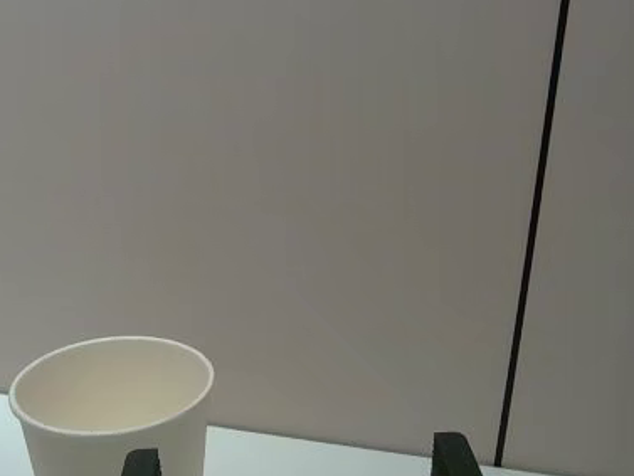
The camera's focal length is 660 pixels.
Quick one: depth of point column 584, row 359?
(A) 7.4 centimetres (B) 40.2 centimetres (C) 13.0 centimetres (D) 22.9 centimetres
Answer: (B) 40.2 centimetres
What's the camera's distance to point column 518, row 12?
(A) 11.2 centimetres (B) 34.6 centimetres (C) 19.7 centimetres (D) 6.4 centimetres
Answer: (B) 34.6 centimetres
How far into the scene is point column 382, row 362, counting from the camera?
(A) 19.9 centimetres (B) 43.0 centimetres
Answer: (B) 43.0 centimetres
What's the z-distance of point column 456, row 382 from the camera?
(A) 71.7 centimetres (B) 121.0 centimetres (C) 42.5 centimetres (D) 204.2 centimetres
Answer: (C) 42.5 centimetres
What's the camera depth reading for point column 567, row 280?
(A) 71.6 centimetres (B) 38.8 centimetres
Answer: (B) 38.8 centimetres
what is distance of point column 21, row 355 to the camera
(A) 23.4 centimetres (B) 48.3 centimetres
Answer: (B) 48.3 centimetres
